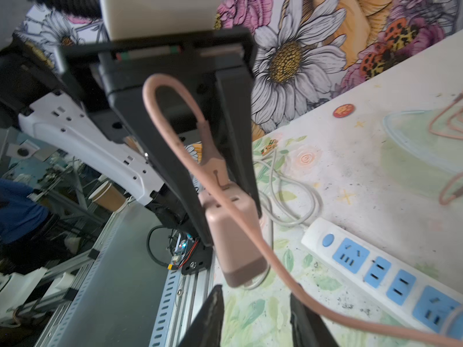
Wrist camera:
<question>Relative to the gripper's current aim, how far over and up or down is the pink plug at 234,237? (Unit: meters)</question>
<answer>Shift it 0.010 m to the left and 0.019 m up.</answer>
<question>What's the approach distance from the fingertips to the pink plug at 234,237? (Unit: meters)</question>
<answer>Approx. 0.016 m.</answer>
